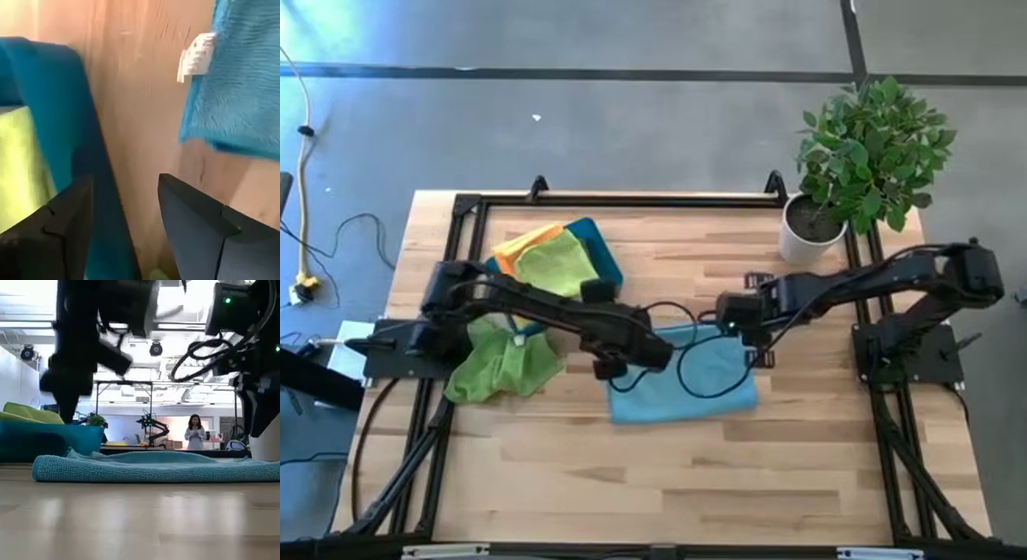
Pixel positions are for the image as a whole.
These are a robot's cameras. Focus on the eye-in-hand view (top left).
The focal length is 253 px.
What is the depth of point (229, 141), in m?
0.149
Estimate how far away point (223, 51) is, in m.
0.135
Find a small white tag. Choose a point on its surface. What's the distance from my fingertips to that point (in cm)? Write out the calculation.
Where the fingertips would meet: pixel (130, 186), depth ~ 11.0 cm
Small white tag: pixel (197, 54), depth ~ 14.2 cm
Ahead = object depth - fingertip depth = 14.2 - 11.0 = 3.2 cm
Right of the fingertips ~ 4.1 cm
Down from the fingertips ~ -6.9 cm
Total distance = sqrt(ahead**2 + right**2 + down**2) = sqrt(3.2**2 + 4.1**2 + (-6.9)**2) = 8.6 cm
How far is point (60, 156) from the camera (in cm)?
15.8
